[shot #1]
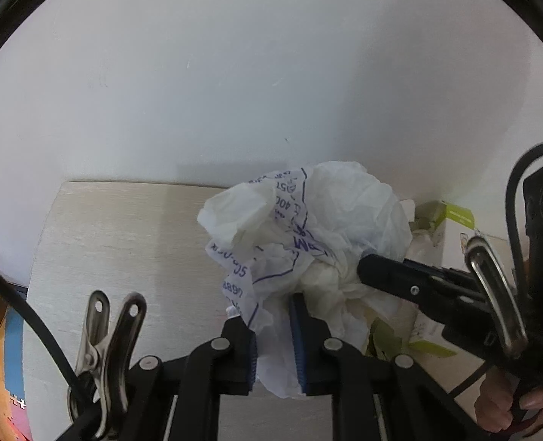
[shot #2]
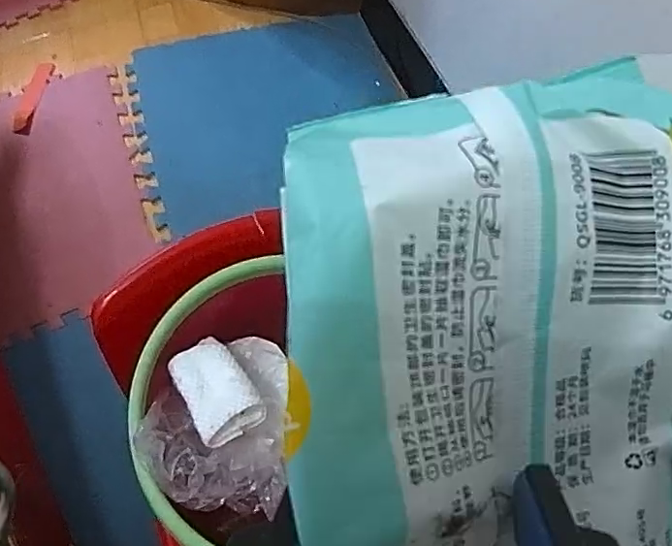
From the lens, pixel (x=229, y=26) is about 134.5 centimeters away.
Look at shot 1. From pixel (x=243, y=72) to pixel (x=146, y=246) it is 17.2 centimeters.
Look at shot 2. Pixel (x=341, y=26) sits 135.4 centimeters from the camera.
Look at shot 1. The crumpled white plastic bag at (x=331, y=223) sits 13.9 centimeters from the camera.
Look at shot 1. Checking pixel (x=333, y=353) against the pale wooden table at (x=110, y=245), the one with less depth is pixel (x=333, y=353).
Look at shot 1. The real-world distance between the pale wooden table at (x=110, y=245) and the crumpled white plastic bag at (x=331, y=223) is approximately 18.7 centimeters.
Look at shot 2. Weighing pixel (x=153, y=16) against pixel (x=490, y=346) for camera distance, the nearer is pixel (x=490, y=346).
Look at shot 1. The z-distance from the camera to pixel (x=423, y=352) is 20.5 centimeters.
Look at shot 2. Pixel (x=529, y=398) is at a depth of 10.0 centimeters.
